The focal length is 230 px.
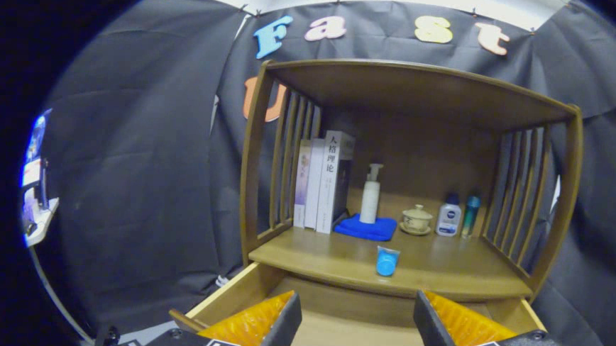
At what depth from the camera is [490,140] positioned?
0.507 metres

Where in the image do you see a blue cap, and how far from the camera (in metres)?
(448,216), 0.527 metres

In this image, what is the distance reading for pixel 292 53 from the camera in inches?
43.56

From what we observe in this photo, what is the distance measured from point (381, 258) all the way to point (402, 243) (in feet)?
0.562

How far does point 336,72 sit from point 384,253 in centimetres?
38.3

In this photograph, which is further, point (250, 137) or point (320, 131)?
point (320, 131)

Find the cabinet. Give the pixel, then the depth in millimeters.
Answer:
(411, 181), 601 millimeters

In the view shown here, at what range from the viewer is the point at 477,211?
1.698ft

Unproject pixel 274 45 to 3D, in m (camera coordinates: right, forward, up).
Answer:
(-0.257, 1.139, 0.869)

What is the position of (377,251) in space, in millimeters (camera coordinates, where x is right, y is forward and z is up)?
(139, 431, -186)

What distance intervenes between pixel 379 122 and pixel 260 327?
2.123 ft

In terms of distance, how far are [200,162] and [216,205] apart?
282mm

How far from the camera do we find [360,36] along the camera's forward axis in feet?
3.364

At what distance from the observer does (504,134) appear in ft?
1.504

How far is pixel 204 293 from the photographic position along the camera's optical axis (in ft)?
3.474

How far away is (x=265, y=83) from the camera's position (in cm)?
37.9

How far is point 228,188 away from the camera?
1.179 m

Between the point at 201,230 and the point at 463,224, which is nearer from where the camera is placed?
the point at 463,224

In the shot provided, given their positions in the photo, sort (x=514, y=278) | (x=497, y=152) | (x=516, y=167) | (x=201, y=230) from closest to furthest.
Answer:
(x=514, y=278) → (x=516, y=167) → (x=497, y=152) → (x=201, y=230)

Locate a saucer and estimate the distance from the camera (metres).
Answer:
[414, 232], 0.528 metres
